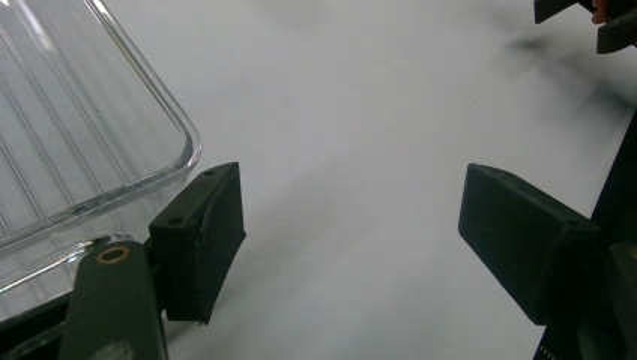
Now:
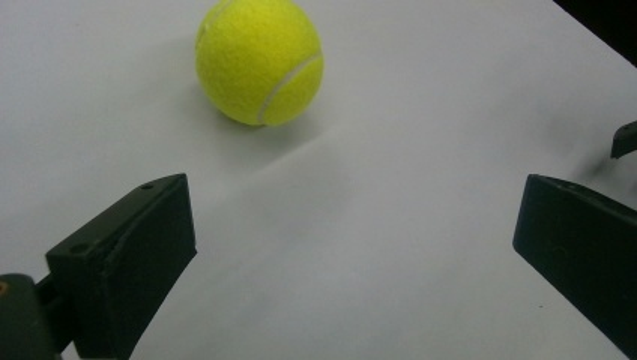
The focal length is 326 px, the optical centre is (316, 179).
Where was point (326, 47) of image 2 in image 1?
out of view
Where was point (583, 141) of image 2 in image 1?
[520, 28]
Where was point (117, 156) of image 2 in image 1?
out of view
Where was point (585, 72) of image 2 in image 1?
out of view
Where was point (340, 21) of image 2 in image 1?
out of view
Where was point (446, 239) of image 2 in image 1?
[403, 52]
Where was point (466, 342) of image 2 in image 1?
[416, 106]
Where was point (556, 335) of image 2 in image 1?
[487, 120]
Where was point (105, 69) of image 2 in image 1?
out of view
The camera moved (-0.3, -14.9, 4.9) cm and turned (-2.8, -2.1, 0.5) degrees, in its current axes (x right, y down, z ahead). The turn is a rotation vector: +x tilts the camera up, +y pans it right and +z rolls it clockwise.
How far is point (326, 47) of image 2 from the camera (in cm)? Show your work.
Match in image 1: out of view, so can't triangulate
Estimated depth ≈ 24.1 cm
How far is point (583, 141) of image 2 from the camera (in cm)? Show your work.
Match in image 1: (520, 28)
Lens distortion: small
Without the rotation = (520, 28) rotated by (2.8, 2.1, -0.5) degrees = (541, 2)
Disparity in y = 2 - 141 = -139 px
Pixels from centre = 2 - 179 = -177 px
Depth = (focal length · move down - pixels from centre · move ahead) / disparity = (326 · (-14.9) - (-177) · 4.9) / (-139) = (-4857.4 - (-867.3)) / (-139) = -3990.1 / (-139) = 28.7 cm
